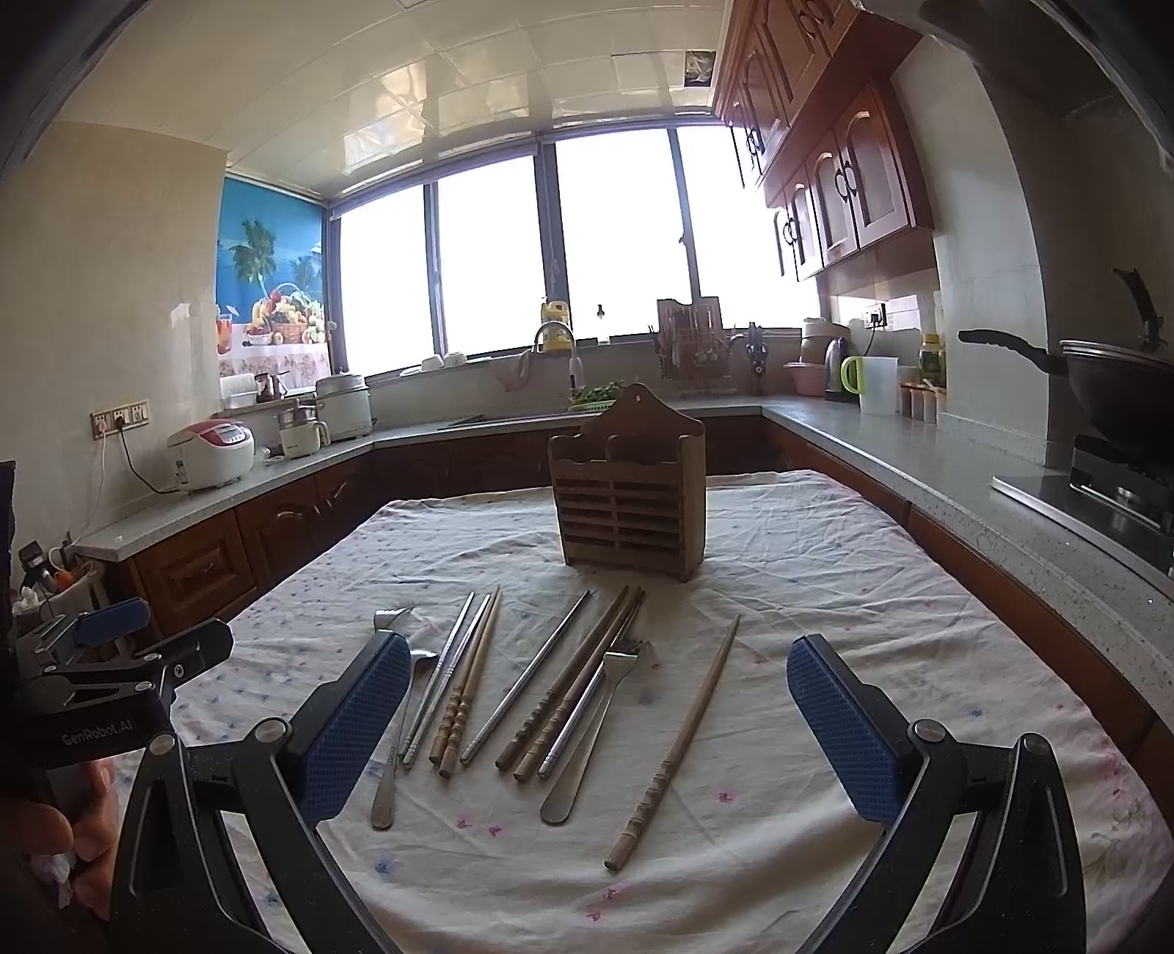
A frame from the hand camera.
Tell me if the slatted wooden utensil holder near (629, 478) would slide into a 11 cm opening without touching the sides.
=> No.
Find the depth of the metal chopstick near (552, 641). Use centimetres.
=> 34.6 cm.
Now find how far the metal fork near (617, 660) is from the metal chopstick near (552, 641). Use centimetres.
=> 5.9 cm.
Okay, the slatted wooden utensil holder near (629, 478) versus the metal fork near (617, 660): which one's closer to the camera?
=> The metal fork.
